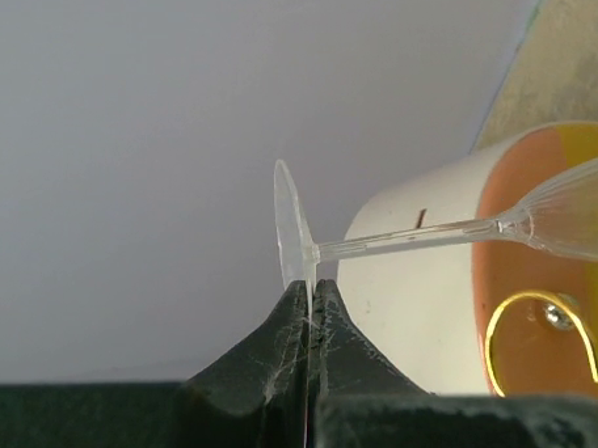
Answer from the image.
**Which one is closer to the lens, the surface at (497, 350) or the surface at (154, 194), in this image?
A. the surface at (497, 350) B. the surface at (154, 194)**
A

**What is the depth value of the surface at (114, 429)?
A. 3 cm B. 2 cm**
A

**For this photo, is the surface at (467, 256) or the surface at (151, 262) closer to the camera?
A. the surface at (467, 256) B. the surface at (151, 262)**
A

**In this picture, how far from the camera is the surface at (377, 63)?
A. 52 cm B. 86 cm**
A

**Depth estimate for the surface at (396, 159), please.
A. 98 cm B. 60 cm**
B

